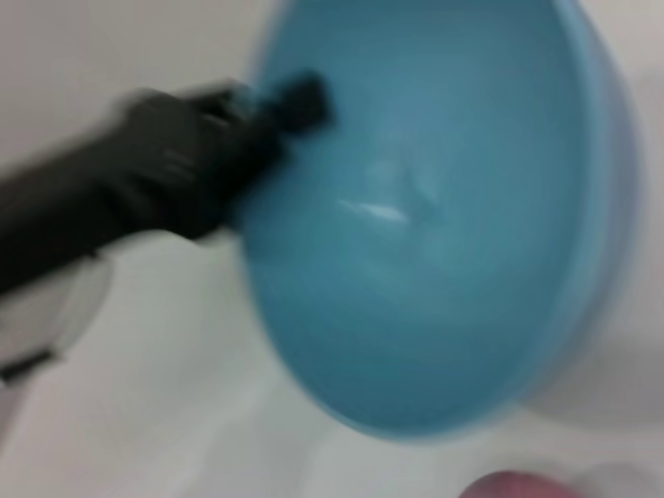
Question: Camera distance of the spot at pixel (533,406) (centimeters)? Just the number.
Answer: 32.8

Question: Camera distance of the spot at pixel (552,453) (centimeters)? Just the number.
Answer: 31.8

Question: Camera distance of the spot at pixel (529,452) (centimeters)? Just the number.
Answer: 32.5

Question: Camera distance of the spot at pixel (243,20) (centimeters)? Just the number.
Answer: 51.4

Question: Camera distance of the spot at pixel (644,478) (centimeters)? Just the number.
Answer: 28.3

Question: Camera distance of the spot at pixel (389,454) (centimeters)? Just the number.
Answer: 37.4

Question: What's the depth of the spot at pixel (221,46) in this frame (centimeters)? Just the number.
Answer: 55.2

